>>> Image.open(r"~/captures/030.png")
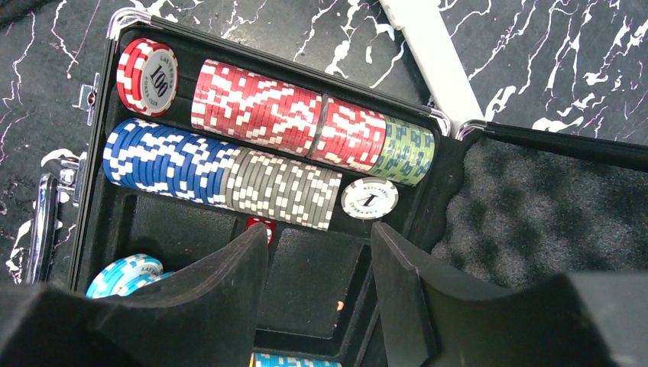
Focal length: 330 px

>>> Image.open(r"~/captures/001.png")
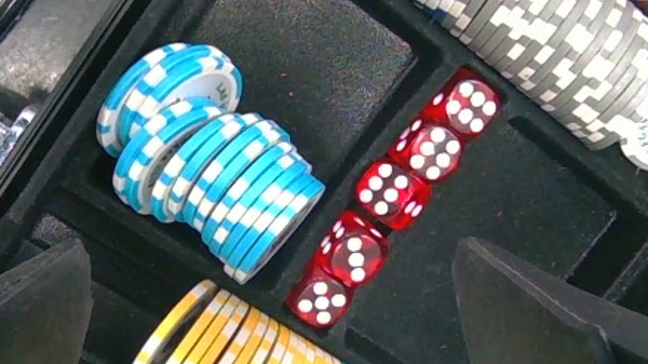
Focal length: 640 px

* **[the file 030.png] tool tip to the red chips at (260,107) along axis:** 6.8 centimetres.
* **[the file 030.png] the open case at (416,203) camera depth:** 21.9 centimetres.
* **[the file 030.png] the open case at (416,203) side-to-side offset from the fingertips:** Right: 6.4 centimetres.
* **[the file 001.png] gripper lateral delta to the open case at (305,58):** Right: 1.0 centimetres.
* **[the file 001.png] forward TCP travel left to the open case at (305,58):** 7.9 centimetres.
